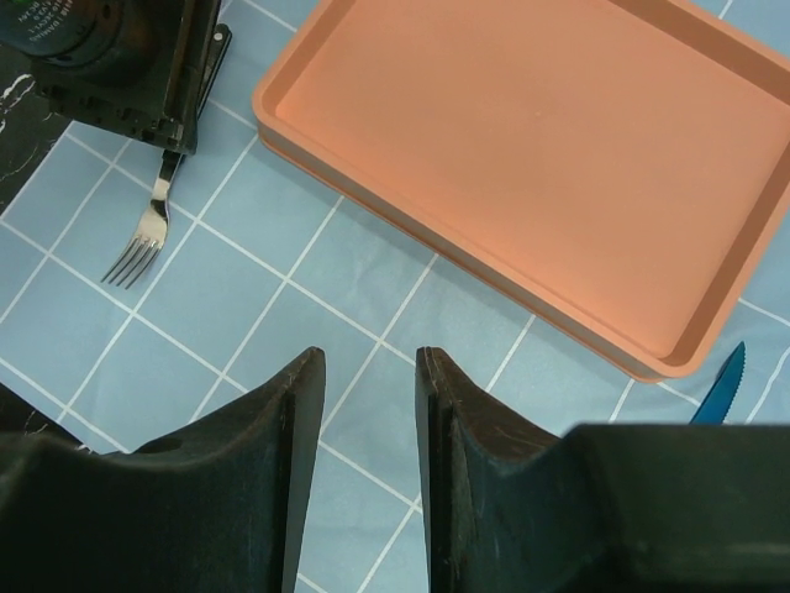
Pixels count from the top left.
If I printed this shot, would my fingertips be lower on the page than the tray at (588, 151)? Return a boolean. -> True.
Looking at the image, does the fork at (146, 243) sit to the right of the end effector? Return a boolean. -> False
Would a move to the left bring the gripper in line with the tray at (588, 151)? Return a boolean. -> False
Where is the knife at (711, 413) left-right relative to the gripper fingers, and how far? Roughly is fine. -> 23 cm right.
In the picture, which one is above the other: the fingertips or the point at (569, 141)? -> The point at (569, 141) appears above the fingertips in the picture.
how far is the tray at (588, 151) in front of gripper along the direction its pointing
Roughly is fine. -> Approximately 22 cm.
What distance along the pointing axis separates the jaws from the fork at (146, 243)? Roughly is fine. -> Close to 18 cm.
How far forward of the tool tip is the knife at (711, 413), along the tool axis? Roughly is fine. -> 6 cm more.
